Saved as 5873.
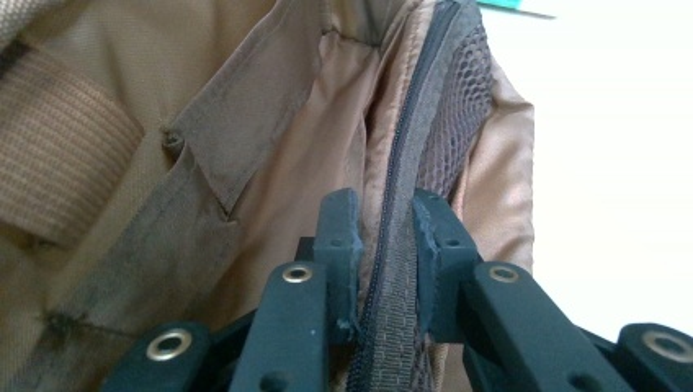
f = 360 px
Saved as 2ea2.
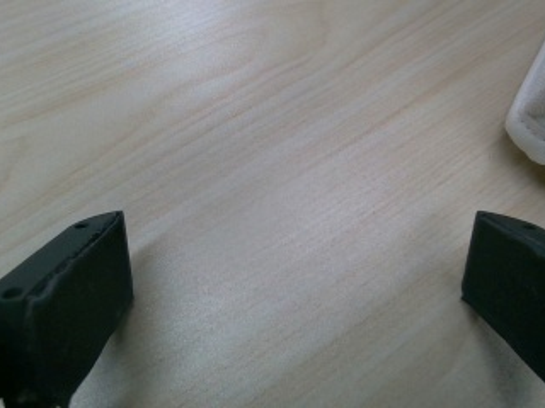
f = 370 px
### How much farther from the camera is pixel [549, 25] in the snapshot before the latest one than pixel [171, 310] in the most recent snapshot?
3.9 inches

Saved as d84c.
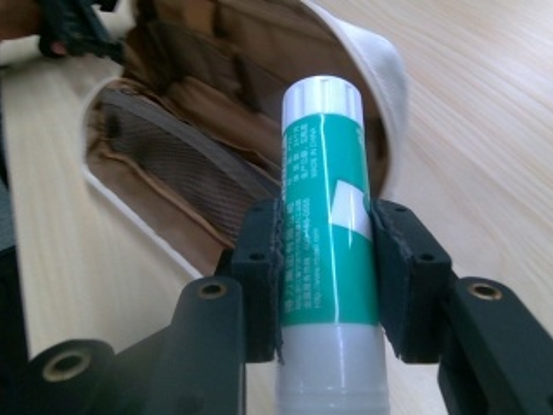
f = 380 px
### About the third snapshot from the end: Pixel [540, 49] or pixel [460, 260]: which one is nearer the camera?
pixel [460, 260]

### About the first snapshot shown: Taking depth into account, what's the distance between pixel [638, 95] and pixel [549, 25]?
2.5 inches

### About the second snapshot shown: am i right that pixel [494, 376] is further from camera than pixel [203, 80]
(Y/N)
N

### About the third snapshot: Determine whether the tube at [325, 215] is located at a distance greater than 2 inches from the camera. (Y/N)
Y

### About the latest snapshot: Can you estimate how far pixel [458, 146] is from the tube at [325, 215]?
8.3 inches

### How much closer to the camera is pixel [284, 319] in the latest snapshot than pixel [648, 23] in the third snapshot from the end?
5.1 inches

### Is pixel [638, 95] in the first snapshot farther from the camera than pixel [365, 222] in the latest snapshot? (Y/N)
Y

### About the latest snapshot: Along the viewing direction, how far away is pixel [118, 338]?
8.5 inches

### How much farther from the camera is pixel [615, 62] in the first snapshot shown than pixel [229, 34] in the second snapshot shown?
1.2 inches

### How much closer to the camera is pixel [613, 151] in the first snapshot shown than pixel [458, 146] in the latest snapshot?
3.4 inches

